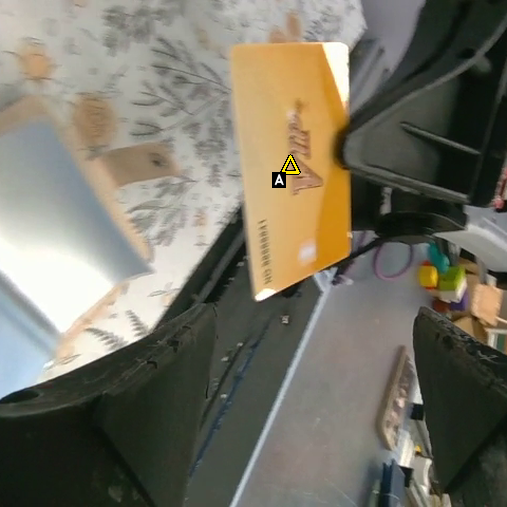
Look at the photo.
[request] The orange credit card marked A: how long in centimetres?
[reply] 8.3
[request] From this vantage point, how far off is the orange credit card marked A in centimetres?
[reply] 15.8
